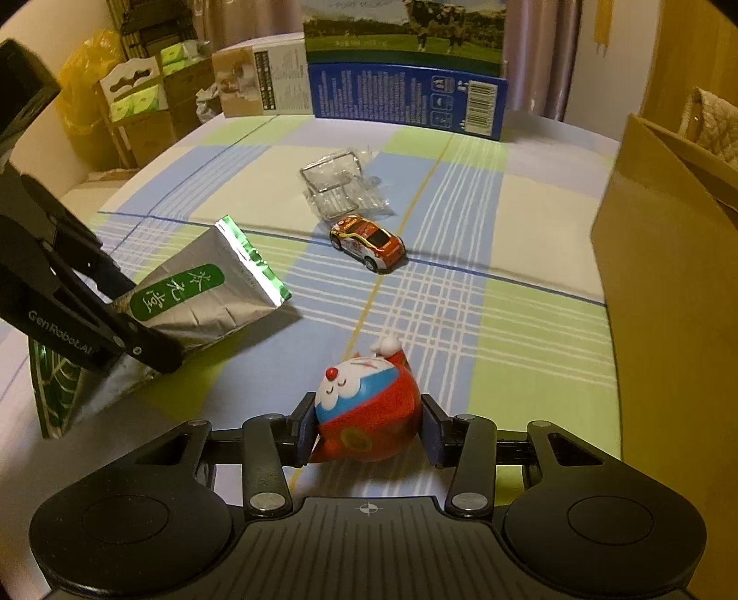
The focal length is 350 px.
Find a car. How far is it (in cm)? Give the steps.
Pixel: (354, 234)
Opposite edges: (357, 258), (378, 225)
Size in the image = √((378 - 357)² + (258 - 225)²) = 39 px
Real size ≈ 2.9 cm
Distance = focal length × real size / size in the image = 350 × 2.9 / 39 = 26.0 cm
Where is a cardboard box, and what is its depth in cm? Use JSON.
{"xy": [259, 75], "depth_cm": 43.2}
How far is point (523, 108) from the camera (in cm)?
110.0
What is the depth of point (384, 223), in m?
0.287
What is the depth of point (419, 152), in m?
0.374
